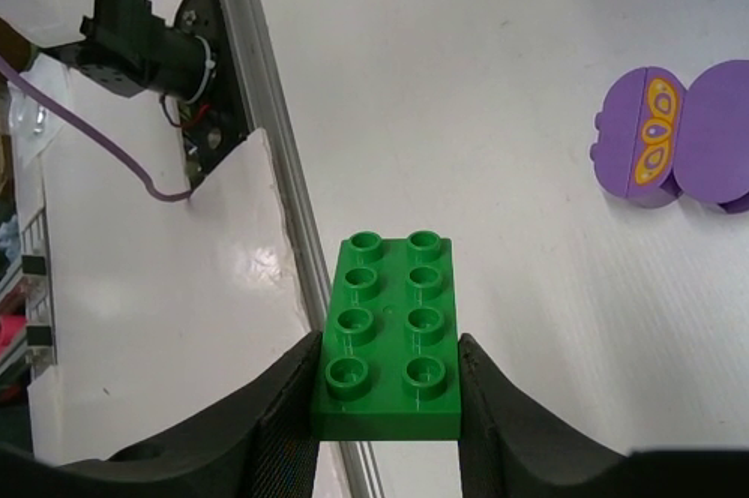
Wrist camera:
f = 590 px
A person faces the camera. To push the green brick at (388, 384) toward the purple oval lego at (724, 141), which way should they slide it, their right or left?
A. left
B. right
A
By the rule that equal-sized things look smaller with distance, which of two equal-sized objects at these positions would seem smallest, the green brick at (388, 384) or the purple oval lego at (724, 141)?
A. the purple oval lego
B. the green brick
A
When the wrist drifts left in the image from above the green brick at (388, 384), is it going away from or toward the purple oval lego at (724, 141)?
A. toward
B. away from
B
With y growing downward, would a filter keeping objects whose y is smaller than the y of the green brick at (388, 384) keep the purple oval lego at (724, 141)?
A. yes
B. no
A
